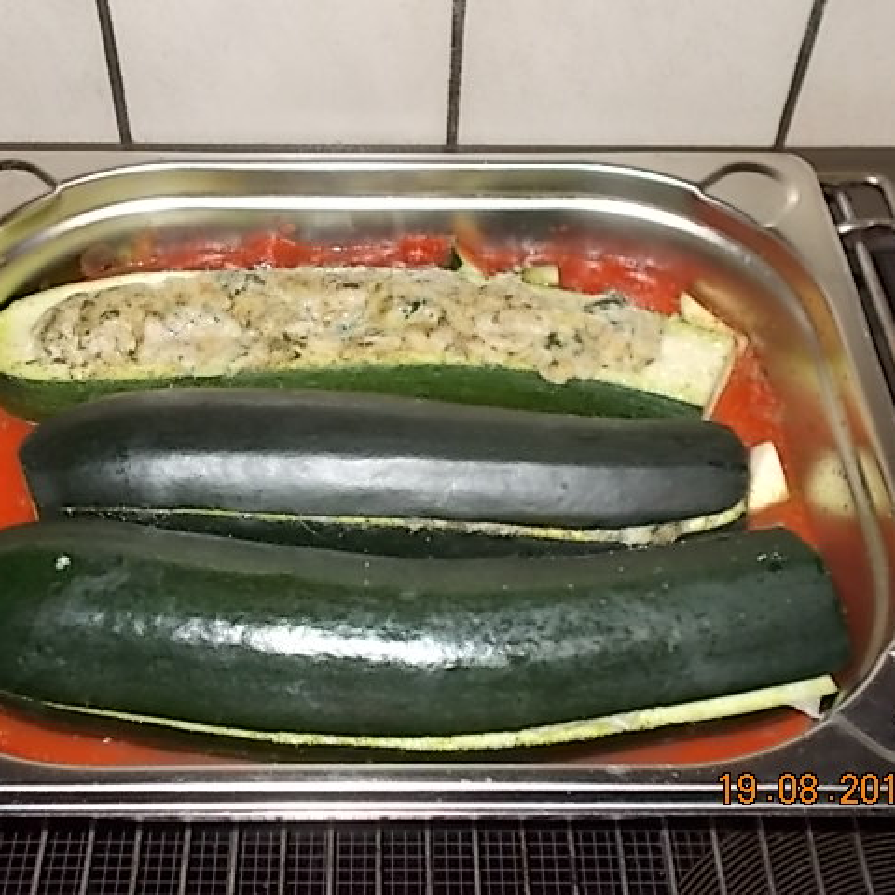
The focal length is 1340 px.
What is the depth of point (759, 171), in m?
0.491
